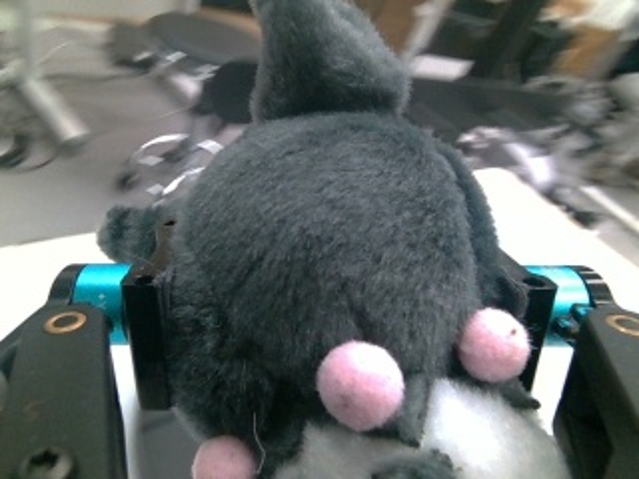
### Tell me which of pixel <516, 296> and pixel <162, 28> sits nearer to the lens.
pixel <516, 296>

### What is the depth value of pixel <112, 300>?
0.082 m

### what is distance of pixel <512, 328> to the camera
0.074 m

